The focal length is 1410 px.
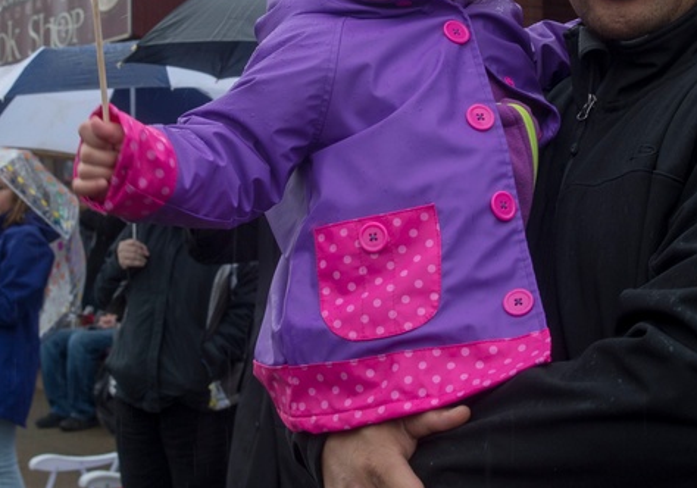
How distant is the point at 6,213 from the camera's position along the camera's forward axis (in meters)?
6.73

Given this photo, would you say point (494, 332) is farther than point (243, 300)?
No

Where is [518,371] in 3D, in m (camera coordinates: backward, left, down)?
(-1.78, -0.21, 0.16)

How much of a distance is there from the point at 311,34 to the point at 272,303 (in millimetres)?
386

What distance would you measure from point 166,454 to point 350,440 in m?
4.10

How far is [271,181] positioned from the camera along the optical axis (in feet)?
6.32

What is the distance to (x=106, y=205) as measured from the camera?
178cm

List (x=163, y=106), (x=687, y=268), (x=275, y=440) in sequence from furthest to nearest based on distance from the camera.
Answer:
1. (x=163, y=106)
2. (x=275, y=440)
3. (x=687, y=268)

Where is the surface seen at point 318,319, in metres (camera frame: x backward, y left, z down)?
(-1.85, 0.04, 0.10)

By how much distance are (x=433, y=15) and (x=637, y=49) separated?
31cm

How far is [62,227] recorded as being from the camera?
6.84 meters

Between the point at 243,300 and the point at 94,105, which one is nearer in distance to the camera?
the point at 243,300

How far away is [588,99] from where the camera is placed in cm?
203

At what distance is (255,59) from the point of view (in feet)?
6.63

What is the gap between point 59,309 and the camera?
7.49 metres

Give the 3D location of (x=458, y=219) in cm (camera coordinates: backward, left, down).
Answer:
(-184, -14, -3)

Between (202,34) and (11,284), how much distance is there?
161cm

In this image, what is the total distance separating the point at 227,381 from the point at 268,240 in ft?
2.71

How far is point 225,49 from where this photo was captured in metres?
6.07

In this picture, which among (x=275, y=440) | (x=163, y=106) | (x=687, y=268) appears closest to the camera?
(x=687, y=268)

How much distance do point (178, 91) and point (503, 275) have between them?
532cm

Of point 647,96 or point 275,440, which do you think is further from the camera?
point 275,440

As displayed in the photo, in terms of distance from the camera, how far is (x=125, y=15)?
37.8ft
